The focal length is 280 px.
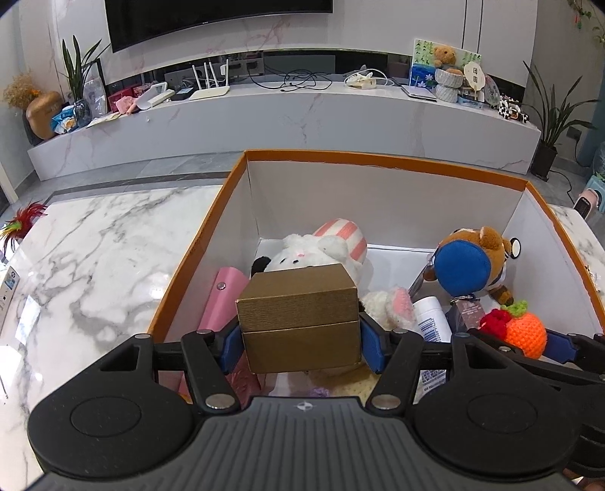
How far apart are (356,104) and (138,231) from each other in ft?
3.77

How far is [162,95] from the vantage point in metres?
1.34

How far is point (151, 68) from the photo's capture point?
134.6 cm

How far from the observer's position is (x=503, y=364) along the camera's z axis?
0.07 m

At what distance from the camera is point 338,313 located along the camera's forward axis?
0.380ft

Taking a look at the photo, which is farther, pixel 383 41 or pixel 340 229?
pixel 383 41

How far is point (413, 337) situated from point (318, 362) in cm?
4.8

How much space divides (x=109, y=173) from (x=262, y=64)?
1.16m

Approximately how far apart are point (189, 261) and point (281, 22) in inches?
60.94

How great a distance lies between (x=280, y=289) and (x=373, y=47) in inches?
60.68

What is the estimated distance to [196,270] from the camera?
0.550ft

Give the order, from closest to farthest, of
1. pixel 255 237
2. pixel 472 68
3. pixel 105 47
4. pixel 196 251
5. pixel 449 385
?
pixel 449 385
pixel 196 251
pixel 255 237
pixel 472 68
pixel 105 47

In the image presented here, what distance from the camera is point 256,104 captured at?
1231 millimetres

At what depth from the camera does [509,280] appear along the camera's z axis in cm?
23.6

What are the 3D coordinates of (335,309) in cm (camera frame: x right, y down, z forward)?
(1.8, 2.7, 11.6)

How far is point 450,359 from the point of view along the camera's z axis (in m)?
0.08

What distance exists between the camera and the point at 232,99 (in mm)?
1222

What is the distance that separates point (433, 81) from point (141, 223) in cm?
152.0

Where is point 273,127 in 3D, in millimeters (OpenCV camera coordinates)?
(-108, -601, 1312)

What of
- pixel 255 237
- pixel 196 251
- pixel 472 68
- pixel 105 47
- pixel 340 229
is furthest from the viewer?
pixel 105 47

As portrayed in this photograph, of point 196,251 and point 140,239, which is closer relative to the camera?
point 196,251

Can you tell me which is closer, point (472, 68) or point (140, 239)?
point (140, 239)

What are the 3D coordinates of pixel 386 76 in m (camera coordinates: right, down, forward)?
(0.512, -0.954, 1.283)
